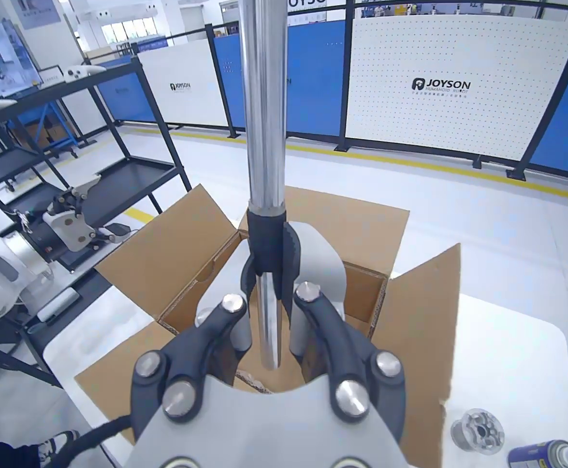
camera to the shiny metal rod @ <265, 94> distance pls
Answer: 8.0 centimetres
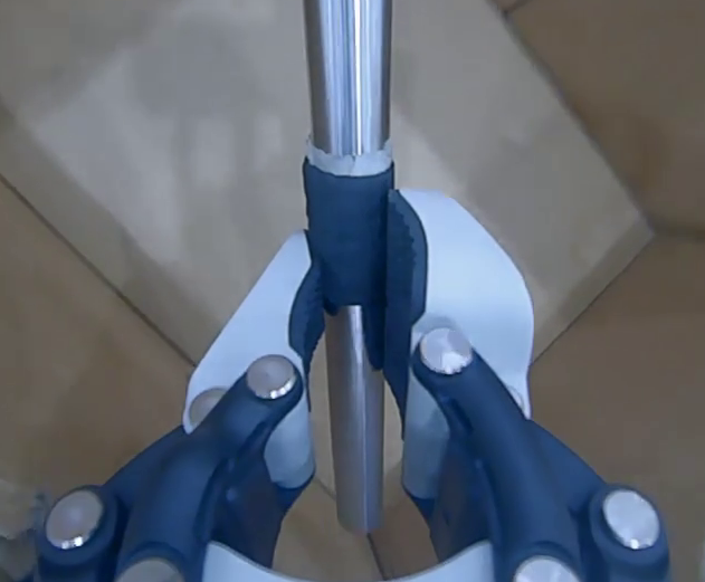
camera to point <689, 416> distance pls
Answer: 20.3 centimetres
